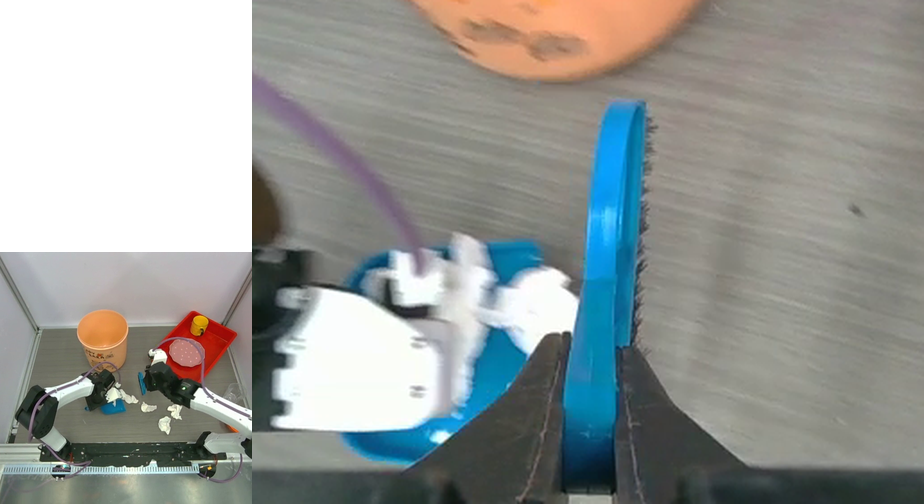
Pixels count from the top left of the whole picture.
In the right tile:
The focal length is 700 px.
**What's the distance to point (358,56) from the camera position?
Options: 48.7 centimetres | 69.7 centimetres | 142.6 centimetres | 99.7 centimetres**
48.7 centimetres

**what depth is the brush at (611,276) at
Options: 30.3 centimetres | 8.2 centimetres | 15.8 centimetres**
15.8 centimetres

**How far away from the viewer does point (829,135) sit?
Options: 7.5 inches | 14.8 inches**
14.8 inches

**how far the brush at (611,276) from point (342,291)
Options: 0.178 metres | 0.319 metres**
0.178 metres

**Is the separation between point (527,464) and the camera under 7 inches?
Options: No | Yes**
Yes

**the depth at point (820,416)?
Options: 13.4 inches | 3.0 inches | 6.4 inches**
13.4 inches

